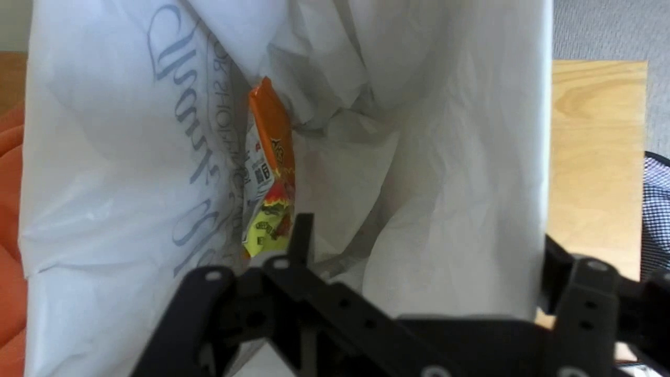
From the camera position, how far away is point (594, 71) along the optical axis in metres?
0.41

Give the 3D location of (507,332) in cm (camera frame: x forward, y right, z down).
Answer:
(9.1, 4.0, 3.4)

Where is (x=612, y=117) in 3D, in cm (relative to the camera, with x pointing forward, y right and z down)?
(40.5, 28.9, -7.6)

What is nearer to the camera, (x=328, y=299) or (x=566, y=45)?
(x=328, y=299)

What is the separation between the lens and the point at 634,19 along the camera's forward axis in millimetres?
1020

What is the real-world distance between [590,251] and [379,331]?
0.42m

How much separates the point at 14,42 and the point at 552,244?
2.085ft

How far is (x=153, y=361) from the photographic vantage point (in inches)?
3.14

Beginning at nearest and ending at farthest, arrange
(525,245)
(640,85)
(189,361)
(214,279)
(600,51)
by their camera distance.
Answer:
(189,361) < (214,279) < (525,245) < (640,85) < (600,51)

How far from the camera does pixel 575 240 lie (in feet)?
1.34

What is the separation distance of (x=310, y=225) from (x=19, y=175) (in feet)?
1.29

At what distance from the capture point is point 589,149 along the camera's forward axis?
407 mm

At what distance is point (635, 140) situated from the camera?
1.318 ft

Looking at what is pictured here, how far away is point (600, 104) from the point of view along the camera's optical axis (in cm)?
40.6

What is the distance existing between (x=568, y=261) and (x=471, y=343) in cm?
6.0

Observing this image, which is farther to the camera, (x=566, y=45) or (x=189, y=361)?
(x=566, y=45)

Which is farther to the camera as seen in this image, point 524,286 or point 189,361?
point 524,286

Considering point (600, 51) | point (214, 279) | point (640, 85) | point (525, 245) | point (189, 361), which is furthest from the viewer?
point (600, 51)

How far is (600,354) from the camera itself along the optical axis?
74 millimetres

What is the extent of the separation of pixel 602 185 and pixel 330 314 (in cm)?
42.6

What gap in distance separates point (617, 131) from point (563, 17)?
0.81 metres

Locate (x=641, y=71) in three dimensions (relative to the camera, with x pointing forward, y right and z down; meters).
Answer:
(0.402, 0.317, -0.124)

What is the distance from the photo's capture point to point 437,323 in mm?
94
